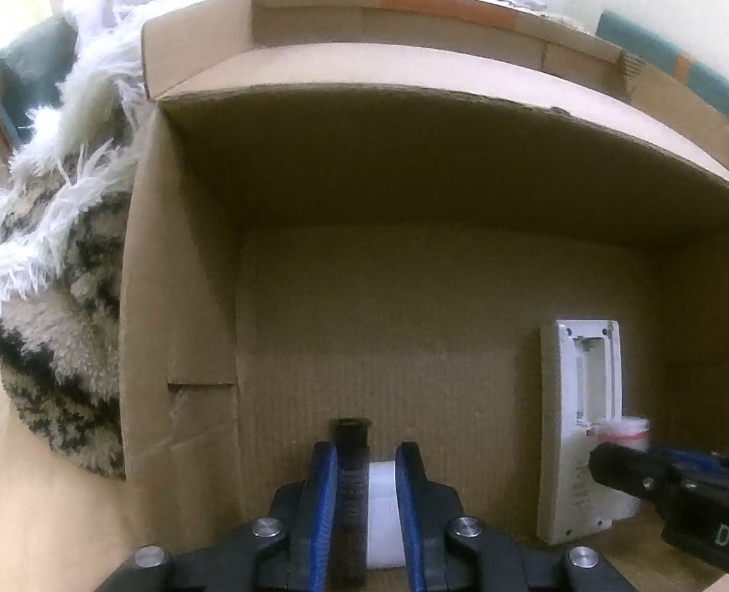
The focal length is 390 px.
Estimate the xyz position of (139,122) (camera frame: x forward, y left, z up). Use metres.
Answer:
(0.143, 0.101, 0.083)

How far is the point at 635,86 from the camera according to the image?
20.2 cm

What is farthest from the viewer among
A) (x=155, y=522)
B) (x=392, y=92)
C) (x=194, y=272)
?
(x=194, y=272)

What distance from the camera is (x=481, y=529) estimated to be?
0.067 metres

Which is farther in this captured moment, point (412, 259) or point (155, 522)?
point (412, 259)

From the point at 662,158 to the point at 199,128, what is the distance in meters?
0.162

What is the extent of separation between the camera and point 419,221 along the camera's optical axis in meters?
0.187

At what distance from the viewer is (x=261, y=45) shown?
0.675 feet

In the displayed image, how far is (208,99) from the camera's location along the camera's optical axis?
0.094 m

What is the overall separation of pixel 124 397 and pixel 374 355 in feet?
0.390

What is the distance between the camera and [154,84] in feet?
0.301

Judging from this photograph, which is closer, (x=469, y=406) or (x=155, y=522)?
(x=155, y=522)

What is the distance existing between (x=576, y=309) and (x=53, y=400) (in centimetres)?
29.2

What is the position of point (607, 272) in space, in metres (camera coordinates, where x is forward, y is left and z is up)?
(0.196, -0.142, 0.019)

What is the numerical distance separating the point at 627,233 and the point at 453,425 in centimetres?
14.7

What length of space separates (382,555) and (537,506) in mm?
89

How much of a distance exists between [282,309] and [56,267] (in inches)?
4.69

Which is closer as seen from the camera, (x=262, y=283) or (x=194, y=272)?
(x=194, y=272)

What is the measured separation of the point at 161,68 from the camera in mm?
95

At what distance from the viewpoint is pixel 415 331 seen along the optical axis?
0.181 metres

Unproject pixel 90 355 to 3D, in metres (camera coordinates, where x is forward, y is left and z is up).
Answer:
(0.142, 0.124, -0.022)

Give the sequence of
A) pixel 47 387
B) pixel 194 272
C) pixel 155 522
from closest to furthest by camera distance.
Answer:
pixel 155 522, pixel 194 272, pixel 47 387

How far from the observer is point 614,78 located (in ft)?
0.729
